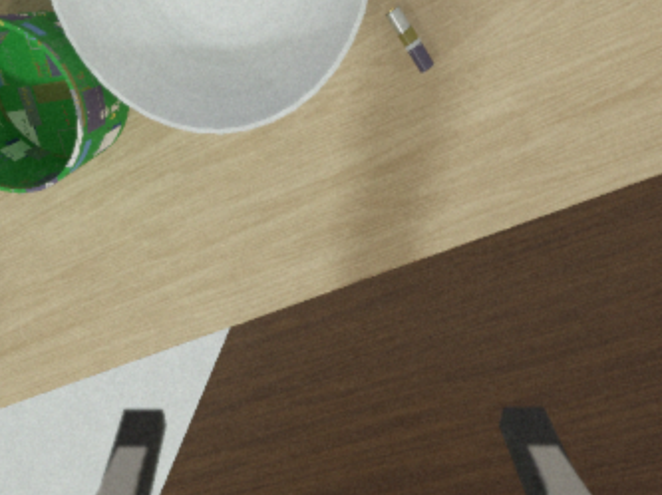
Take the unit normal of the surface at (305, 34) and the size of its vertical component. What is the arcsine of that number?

44 degrees

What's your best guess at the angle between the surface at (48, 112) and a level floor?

0 degrees

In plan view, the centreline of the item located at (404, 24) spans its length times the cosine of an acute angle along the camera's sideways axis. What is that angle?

55 degrees

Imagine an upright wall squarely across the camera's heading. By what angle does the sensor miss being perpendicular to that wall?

24 degrees

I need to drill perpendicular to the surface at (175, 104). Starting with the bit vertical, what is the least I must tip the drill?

67 degrees

